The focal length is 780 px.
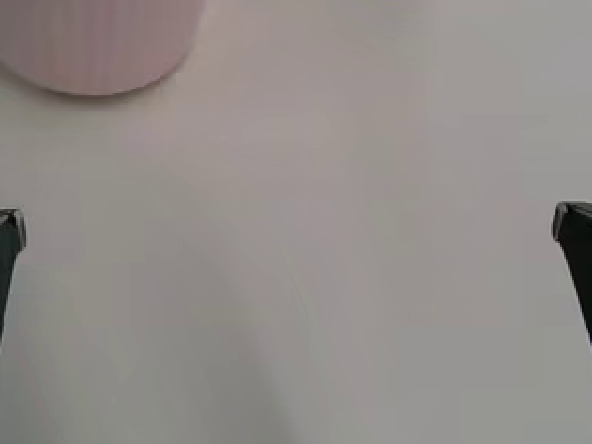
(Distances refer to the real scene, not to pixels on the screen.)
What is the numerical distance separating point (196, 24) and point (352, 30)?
5.8 cm

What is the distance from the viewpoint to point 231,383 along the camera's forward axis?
19.8 centimetres

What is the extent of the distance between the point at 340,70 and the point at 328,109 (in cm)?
1.7

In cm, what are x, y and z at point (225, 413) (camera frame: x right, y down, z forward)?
(-1.7, 4.7, 19.5)

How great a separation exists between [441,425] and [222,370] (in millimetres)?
56

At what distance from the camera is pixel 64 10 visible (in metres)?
0.193

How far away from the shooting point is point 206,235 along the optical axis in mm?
217

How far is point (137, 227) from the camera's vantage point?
0.216 metres

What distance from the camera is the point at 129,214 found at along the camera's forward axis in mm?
217

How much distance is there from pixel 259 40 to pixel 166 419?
12.6 centimetres

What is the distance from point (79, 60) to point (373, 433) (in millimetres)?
125

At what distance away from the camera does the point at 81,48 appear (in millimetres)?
205

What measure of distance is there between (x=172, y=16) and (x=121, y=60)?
0.062 ft

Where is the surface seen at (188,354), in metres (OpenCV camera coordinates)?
(-0.028, 0.034, 0.201)

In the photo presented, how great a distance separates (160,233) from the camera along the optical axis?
21.6 cm

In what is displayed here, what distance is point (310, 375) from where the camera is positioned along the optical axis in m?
0.202

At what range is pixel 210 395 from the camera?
196 millimetres

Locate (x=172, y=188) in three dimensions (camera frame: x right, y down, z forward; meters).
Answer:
(-0.036, -0.010, 0.223)
